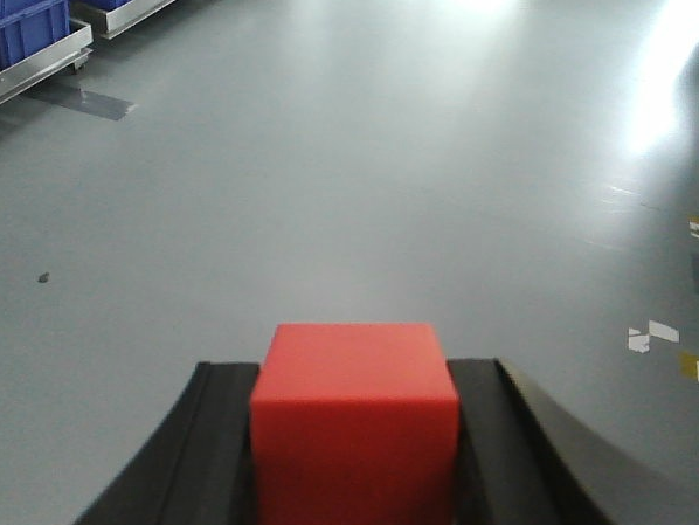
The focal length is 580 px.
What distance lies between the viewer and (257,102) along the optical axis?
2175mm

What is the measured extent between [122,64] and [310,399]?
257.1cm

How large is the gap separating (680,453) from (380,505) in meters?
1.355

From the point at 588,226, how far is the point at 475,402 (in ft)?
5.857

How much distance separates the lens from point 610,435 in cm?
125.0

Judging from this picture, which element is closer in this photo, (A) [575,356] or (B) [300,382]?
(B) [300,382]

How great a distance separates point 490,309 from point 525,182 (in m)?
0.596

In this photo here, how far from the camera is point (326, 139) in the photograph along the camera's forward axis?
2.007 metres

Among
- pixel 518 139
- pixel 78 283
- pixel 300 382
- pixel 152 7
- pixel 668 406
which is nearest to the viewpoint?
pixel 300 382

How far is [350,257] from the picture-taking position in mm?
1590

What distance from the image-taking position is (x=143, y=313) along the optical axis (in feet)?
4.643

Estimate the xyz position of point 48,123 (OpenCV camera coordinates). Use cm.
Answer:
(-103.7, -48.1, 199.7)

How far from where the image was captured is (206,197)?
5.715 ft

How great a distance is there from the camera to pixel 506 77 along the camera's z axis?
2.436 metres

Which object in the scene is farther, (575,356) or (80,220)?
(80,220)

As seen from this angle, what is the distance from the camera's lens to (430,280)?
61.00 inches

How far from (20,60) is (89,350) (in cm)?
108.7

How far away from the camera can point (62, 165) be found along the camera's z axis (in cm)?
182.3

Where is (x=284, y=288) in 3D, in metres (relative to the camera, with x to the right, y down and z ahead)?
(-0.167, 0.066, 1.496)

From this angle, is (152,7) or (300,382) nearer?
(300,382)

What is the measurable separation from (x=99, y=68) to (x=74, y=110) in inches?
13.46

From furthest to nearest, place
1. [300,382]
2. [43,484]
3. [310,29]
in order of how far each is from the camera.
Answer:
[310,29], [43,484], [300,382]

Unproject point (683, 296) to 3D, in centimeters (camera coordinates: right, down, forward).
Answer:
(88.6, 8.9, 155.1)
